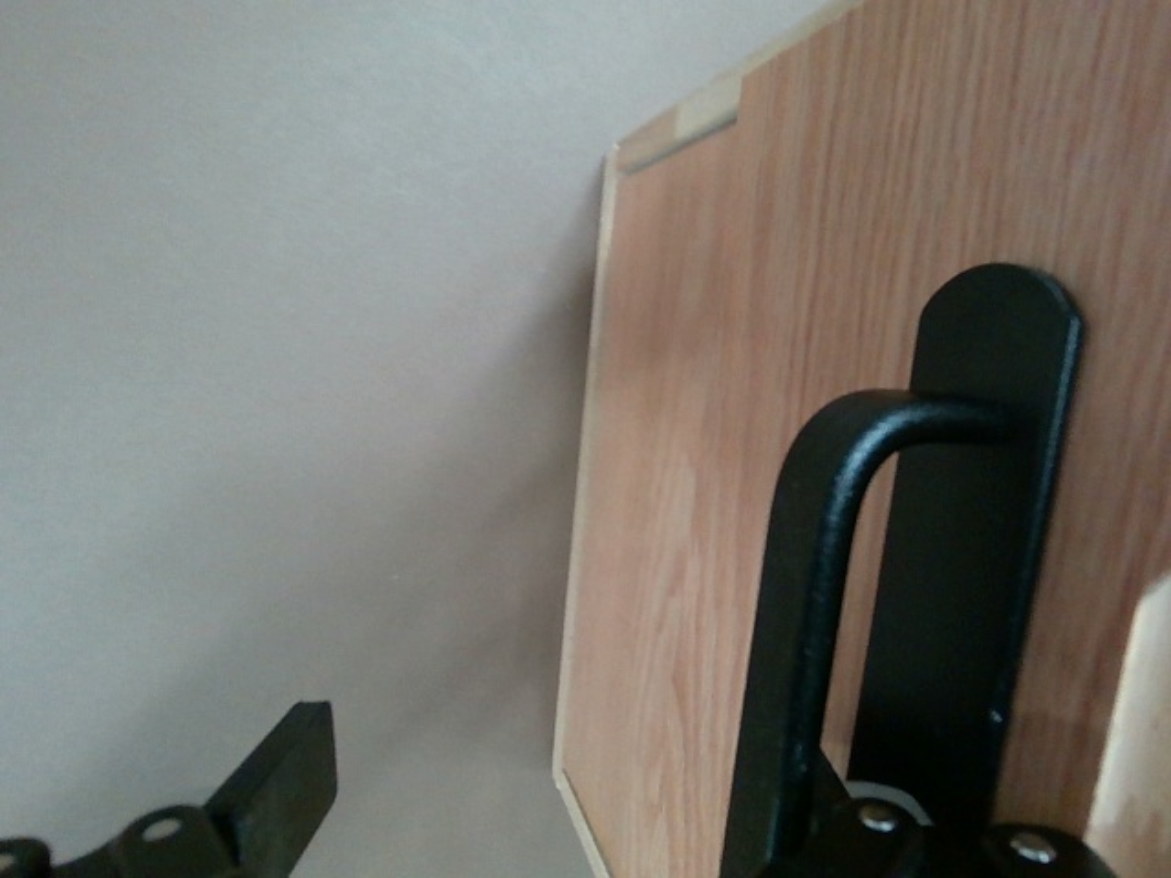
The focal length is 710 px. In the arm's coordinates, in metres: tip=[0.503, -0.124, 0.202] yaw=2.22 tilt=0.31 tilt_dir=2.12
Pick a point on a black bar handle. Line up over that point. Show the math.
Black bar handle: at (824, 602)
Where the gripper would land: (448, 494)
Gap right in the image ≈ 0.025 m
Gap up in the image ≈ 0.043 m, after correcting for the viewing angle (in raw pixels, the point is below the landing spot)
Image right, in the arm's axes = (cos(yaw), sin(yaw)) = (cos(2.22), sin(2.22)) = (-0.605, 0.797)
Image up, in the arm's axes = (-sin(yaw), cos(yaw)) = (-0.797, -0.605)
Move = gap right × image right + gap up × image up = 0.025 × (-0.605, 0.797) + 0.043 × (-0.797, -0.605) = (-0.049, -0.006) m
New position = tip + move = (0.503, -0.124) + (-0.049, -0.006) = (0.454, -0.130) m
Length of the move = √((-0.049)² + (-0.006)²) = 0.049 m
Lined up before moving (within 0.02 m)? 0.049 ≥ 0.02, so no
